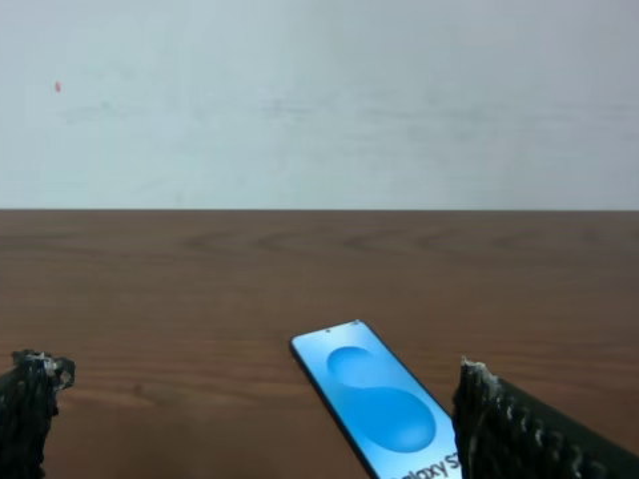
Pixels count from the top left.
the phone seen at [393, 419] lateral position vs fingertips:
0.092 meters right
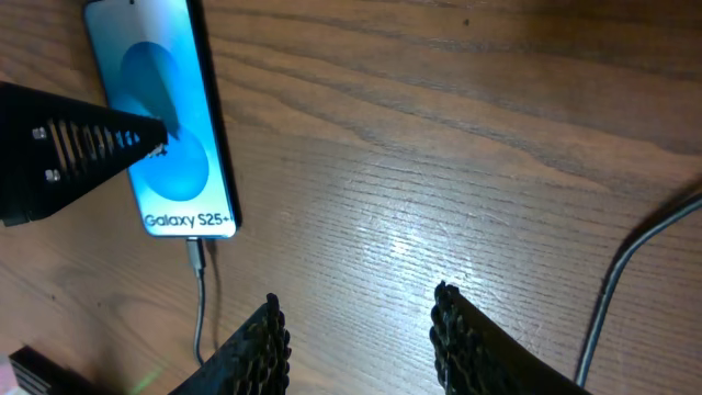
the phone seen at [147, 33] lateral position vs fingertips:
0.128 meters left
